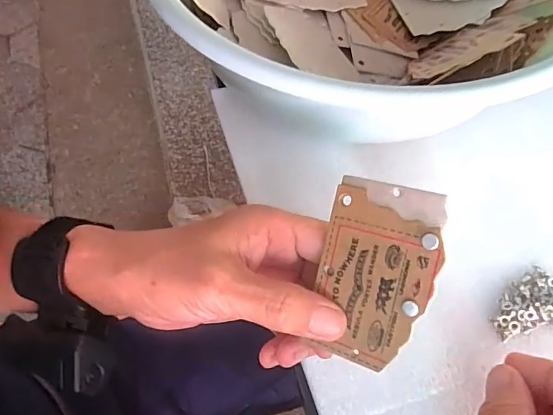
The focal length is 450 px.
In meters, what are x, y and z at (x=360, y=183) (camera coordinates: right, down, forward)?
(0.040, -0.011, 0.219)

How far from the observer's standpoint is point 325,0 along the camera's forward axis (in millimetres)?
322

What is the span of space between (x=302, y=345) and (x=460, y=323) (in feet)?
0.362

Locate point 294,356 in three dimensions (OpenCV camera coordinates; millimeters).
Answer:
(9, 74, 225)

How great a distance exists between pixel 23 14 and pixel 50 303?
1545 millimetres

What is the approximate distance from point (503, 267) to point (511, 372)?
0.088m

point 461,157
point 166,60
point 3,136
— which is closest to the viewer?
point 461,157

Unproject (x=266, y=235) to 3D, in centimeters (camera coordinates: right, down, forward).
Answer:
(-0.5, 1.4, 22.6)

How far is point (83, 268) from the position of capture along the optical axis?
23.5cm

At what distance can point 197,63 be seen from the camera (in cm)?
134.9

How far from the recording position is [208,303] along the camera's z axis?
206mm

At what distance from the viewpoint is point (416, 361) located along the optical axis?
261 mm

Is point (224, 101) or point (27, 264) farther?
point (224, 101)

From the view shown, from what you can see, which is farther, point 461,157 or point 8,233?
point 461,157

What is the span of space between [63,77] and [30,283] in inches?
51.30

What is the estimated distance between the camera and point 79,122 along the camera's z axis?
1233mm

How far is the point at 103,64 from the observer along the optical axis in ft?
4.334

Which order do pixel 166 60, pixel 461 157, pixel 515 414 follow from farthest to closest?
1. pixel 166 60
2. pixel 461 157
3. pixel 515 414

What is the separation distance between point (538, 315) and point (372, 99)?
0.544 feet

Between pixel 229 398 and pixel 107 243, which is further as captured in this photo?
pixel 229 398

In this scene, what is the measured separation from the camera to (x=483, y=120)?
0.309 m

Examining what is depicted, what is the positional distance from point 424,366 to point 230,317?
12.4 centimetres

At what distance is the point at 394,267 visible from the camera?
0.206 metres
